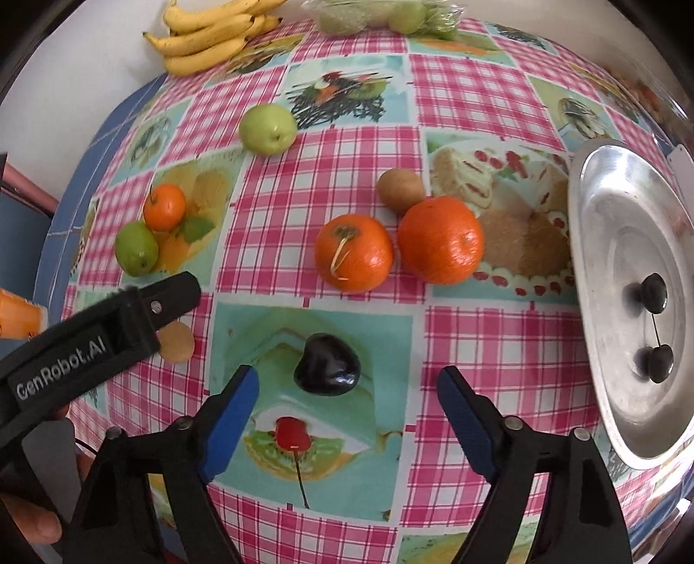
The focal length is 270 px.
For this image, determine the depth of the point at (409, 155). Answer in a sentence.
The camera is separated from the point at (409, 155) by 14.8 cm.

Please give distance of the point at (415, 153) from the point at (336, 254). Answer in a sentence.
Taking depth into account, the point at (415, 153) and the point at (336, 254) are 9.9 cm apart.

Estimate the camera's range to the point at (496, 277). Answer in a sentence.
The point at (496, 277) has a depth from the camera of 12.5 cm.

Is the point at (303, 506) less than 20 cm away from where the picture was taken? True or false?
True.

please estimate depth for the point at (411, 157)
Answer in a sentence.
The photo places the point at (411, 157) at a depth of 14.7 cm.

From the camera, how far is the point at (336, 254)? Answer in a sentence.
The point at (336, 254) lies at roughly 10.3 cm from the camera.

The point at (409, 155) is how far from the point at (411, 157)? Answer in a sentence.
The point at (411, 157) and the point at (409, 155) are 0.3 cm apart.

what depth is the point at (470, 166) at
Tell me briefly.
The depth of the point at (470, 166) is 14.0 cm.

